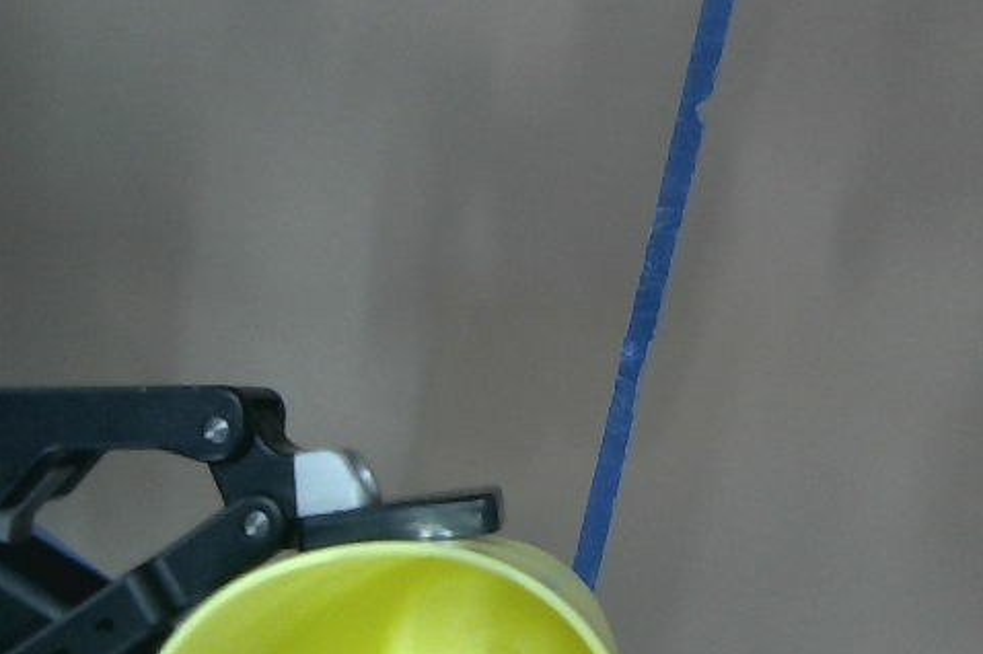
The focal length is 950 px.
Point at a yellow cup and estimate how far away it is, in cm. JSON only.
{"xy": [340, 632], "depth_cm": 19.2}
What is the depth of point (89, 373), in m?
0.469
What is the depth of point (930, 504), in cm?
26.5
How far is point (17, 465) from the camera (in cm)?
18.9
